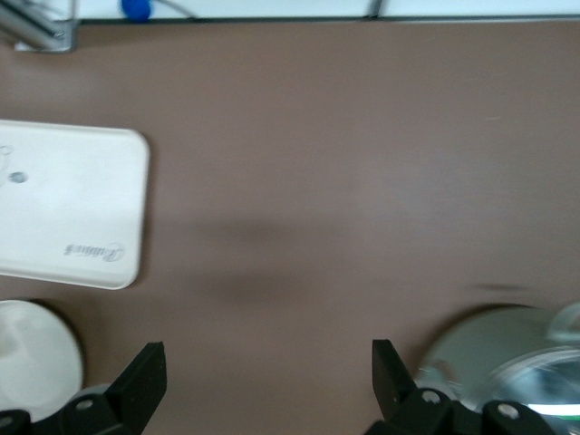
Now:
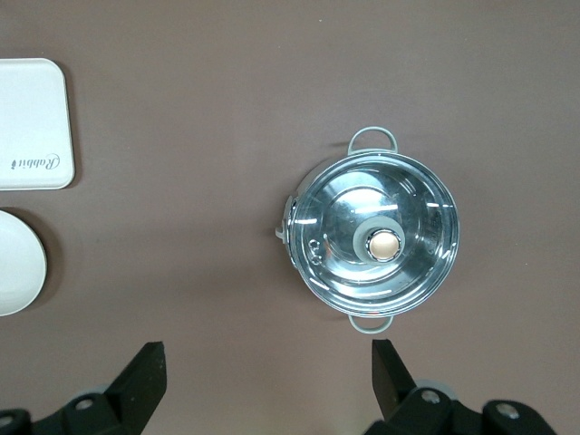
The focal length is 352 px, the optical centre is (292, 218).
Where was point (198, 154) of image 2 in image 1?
[300, 271]
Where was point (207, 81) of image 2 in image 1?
[327, 178]
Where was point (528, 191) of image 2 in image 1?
out of view
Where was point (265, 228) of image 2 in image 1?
hidden
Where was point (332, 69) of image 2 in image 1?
[500, 183]
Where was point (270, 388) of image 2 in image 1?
out of view
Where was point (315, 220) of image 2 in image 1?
hidden
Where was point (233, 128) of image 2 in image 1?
[351, 243]
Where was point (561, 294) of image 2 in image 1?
out of view
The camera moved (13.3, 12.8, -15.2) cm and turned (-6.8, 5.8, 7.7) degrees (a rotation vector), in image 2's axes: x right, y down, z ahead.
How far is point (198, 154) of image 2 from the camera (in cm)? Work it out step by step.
In image 1: (300, 271)
Lens distortion: small
Corrected for the turn = (300, 271) rotated by (6.8, -5.8, -7.7) degrees = (269, 230)
Disparity in y = 230 - 154 = 76 px
Pixels from centre = 230 - 218 = 12 px
Depth = (focal length · move down - pixels from centre · move ahead) / disparity = (352 · 12.8 - 12 · (-15.2)) / 76 = (4505.6 - (-182.4)) / 76 = 4688 / 76 = 61.7 cm
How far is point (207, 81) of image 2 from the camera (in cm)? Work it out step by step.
In image 1: (327, 178)
Lens distortion: small
Corrected for the turn = (327, 178) rotated by (6.8, -5.8, -7.7) degrees = (283, 133)
Disparity in x = 283 - 207 = 76 px
Pixels from centre = 283 - 292 = -9 px
Depth = (focal length · move right - pixels from centre · move ahead) / disparity = (352 · 13.3 - (-9) · (-15.2)) / 76 = (4681.6 - 136.8) / 76 = 4544.8 / 76 = 59.8 cm
